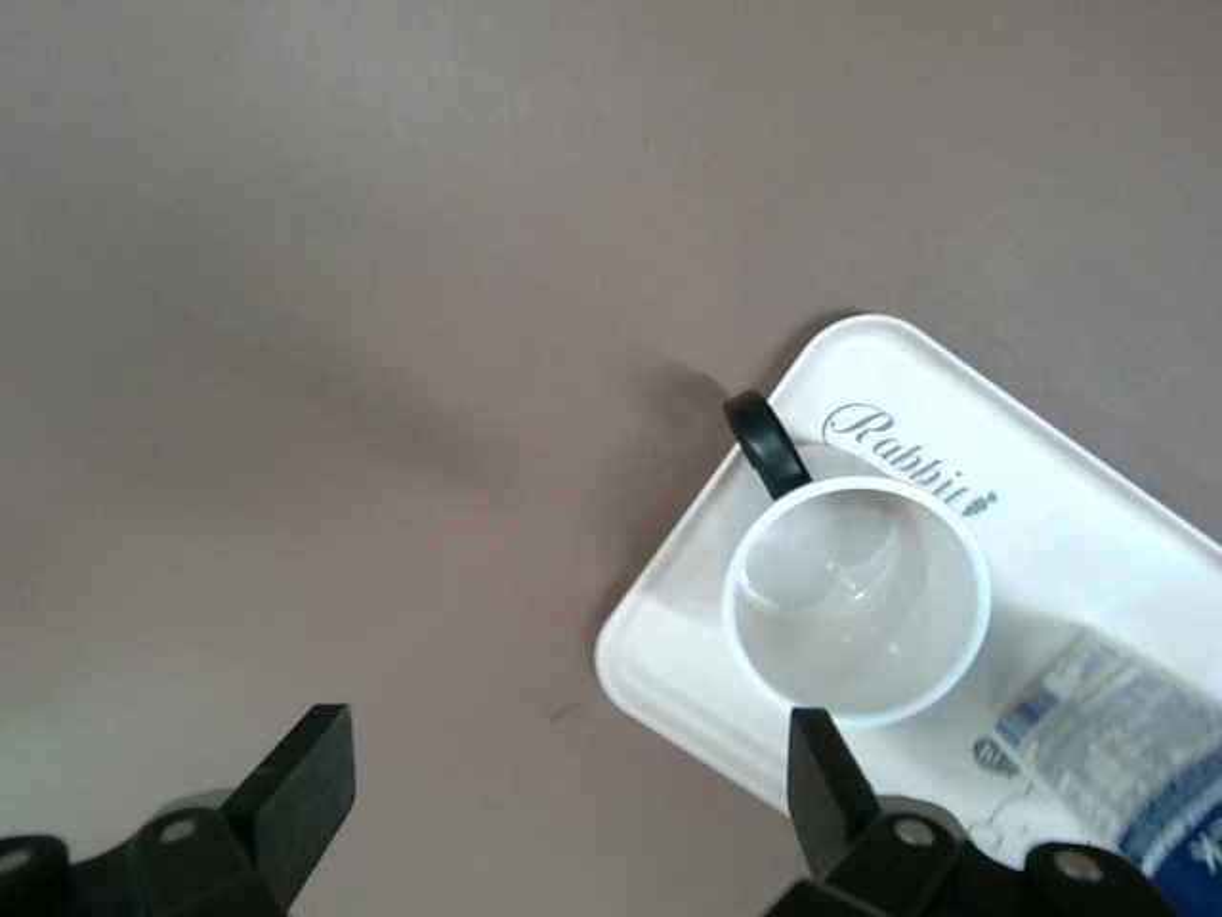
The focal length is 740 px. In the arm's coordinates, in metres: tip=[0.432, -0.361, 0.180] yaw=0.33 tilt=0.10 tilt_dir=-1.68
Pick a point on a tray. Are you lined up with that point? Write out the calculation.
Tray: pixel (669, 658)
Spot straight below the gripper: (612, 526)
Gap right in the picture ≈ 0.026 m
Gap up in the picture ≈ -0.065 m
Picture right, in the arm's axes = (cos(yaw), sin(yaw)) = (cos(0.33), sin(0.33)) = (0.946, 0.324)
Picture up, in the arm's axes = (-sin(yaw), cos(yaw)) = (-0.324, 0.946)
Move = gap right * picture right + gap up * picture up = 0.026 * (0.946, 0.324) + (-0.065) * (-0.324, 0.946) = (0.046, -0.053) m
Target = tip + move = (0.432, -0.361) + (0.046, -0.053) = (0.478, -0.414) m
Length of the move = sqrt(0.046^2 + (-0.053)^2) = 0.070 m
Lined up (within 0.02 m)? 0.070 >= 0.02, so no
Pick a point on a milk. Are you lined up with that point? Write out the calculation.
Milk: pixel (1146, 755)
Spot straight below the gripper: (612, 526)
Gap right in the picture ≈ 0.208 m
Gap up in the picture ≈ -0.074 m
Picture right, in the arm's axes = (cos(yaw), sin(yaw)) = (cos(0.33), sin(0.33)) = (0.946, 0.324)
Picture up, in the arm's axes = (-sin(yaw), cos(yaw)) = (-0.324, 0.946)
Move = gap right * picture right + gap up * picture up = 0.208 * (0.946, 0.324) + (-0.074) * (-0.324, 0.946) = (0.221, -0.003) m
Target = tip + move = (0.432, -0.361) + (0.221, -0.003) = (0.653, -0.364) m
Length of the move = sqrt(0.221^2 + (-0.003)^2) = 0.221 m
Lined up (within 0.02 m)? 0.221 >= 0.02, so no
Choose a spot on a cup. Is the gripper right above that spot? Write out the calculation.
Cup: pixel (860, 600)
Spot straight below the gripper: (612, 526)
Gap right in the picture ≈ 0.115 m
Gap up in the picture ≈ -0.034 m
Picture right, in the arm's axes = (cos(yaw), sin(yaw)) = (cos(0.33), sin(0.33)) = (0.946, 0.324)
Picture up, in the arm's axes = (-sin(yaw), cos(yaw)) = (-0.324, 0.946)
Move = gap right * picture right + gap up * picture up = 0.115 * (0.946, 0.324) + (-0.034) * (-0.324, 0.946) = (0.120, 0.005) m
Target = tip + move = (0.432, -0.361) + (0.120, 0.005) = (0.552, -0.356) m
Length of the move = sqrt(0.120^2 + 0.005^2) = 0.120 m
Lined up (within 0.02 m)? 0.120 >= 0.02, so no
